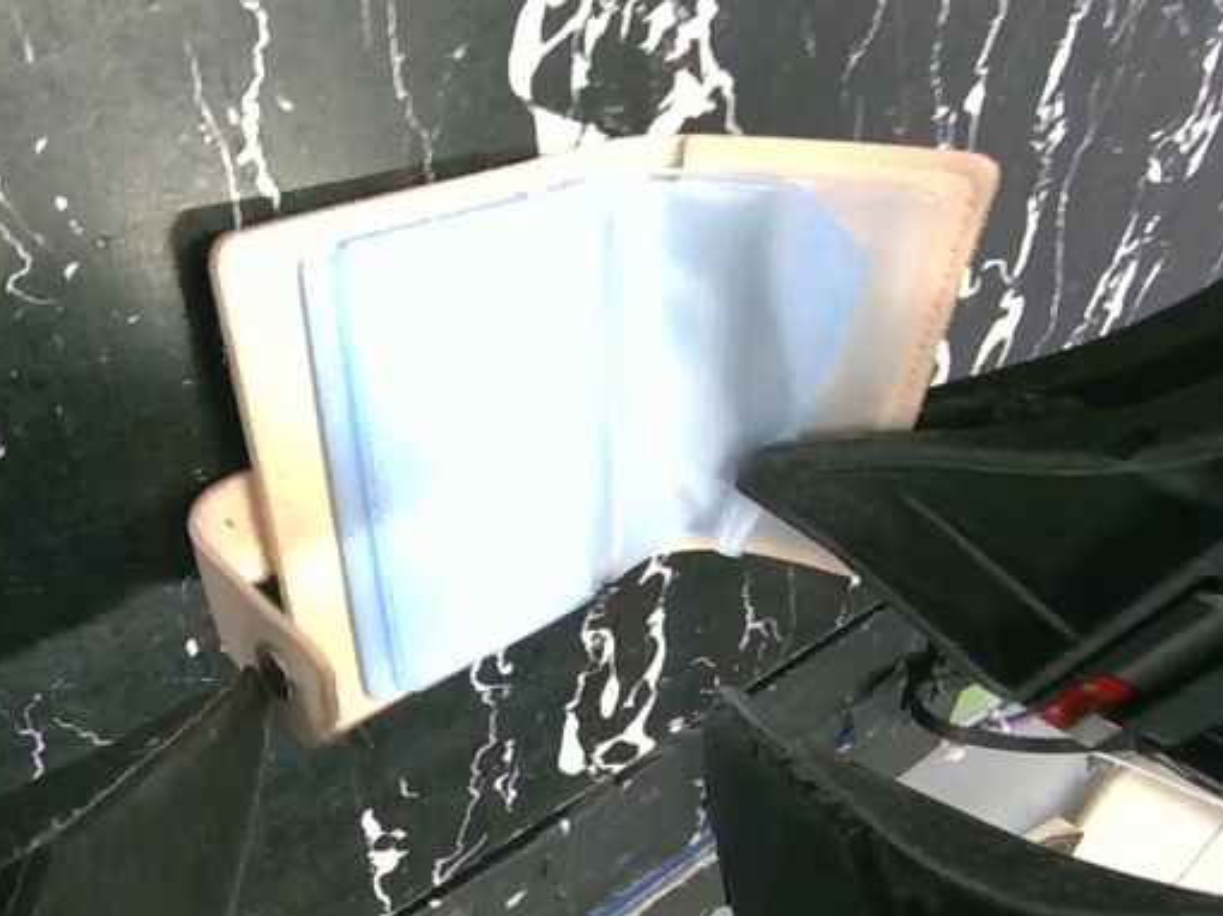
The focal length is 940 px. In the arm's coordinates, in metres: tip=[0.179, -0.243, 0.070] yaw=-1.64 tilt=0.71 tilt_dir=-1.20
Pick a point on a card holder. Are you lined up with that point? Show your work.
Card holder: at (504, 372)
Going straight down, the gripper lands at: (334, 574)
Gap right in the picture ≈ 0.039 m
Gap up in the picture ≈ 0.033 m
Picture right, in the arm's axes = (cos(yaw), sin(yaw)) = (cos(-1.64), sin(-1.64)) = (-0.069, -0.998)
Picture up, in the arm's axes = (-sin(yaw), cos(yaw)) = (0.998, -0.069)
Move = gap right · picture right + gap up · picture up = 0.039 · (-0.069, -0.998) + 0.033 · (0.998, -0.069) = (0.030, -0.041) m
Target = tip + move = (0.179, -0.243) + (0.030, -0.041) = (0.209, -0.284) m
Length of the move = √(0.030² + (-0.041)²) = 0.051 m
Lined up (within 0.02 m)? 0.051 ≥ 0.02, so no
